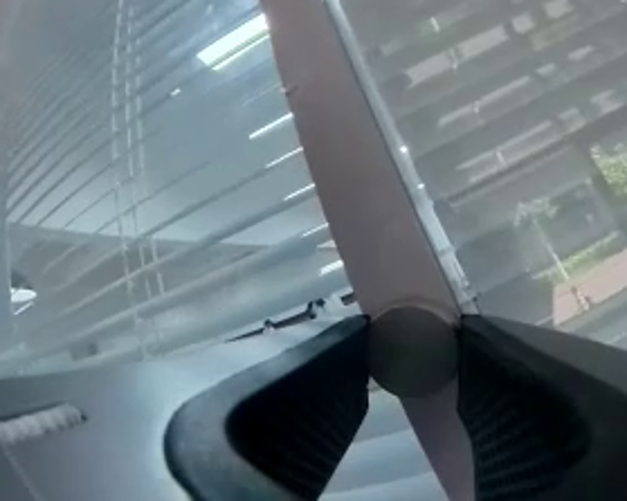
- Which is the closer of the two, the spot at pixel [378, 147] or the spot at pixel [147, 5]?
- The spot at pixel [378, 147].
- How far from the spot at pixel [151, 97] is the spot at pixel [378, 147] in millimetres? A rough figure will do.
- 202 mm.
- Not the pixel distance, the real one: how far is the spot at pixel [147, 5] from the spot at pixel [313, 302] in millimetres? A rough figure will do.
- 292 mm.
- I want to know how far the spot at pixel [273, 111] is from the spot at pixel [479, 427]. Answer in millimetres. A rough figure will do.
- 171 mm.
